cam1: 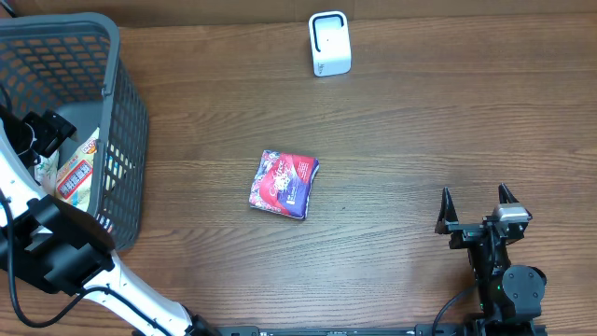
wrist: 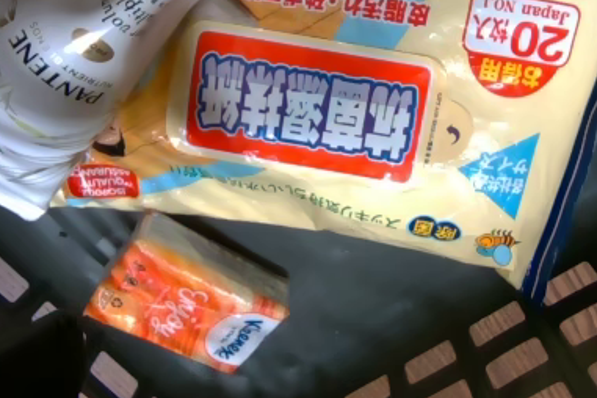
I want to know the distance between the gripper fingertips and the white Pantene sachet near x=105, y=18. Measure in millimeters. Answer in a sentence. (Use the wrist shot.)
Measured from the fingertips, the white Pantene sachet near x=105, y=18 is 104 millimetres away.
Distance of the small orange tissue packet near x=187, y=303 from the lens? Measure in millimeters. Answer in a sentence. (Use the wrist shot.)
The small orange tissue packet near x=187, y=303 has a depth from the camera of 214 millimetres.
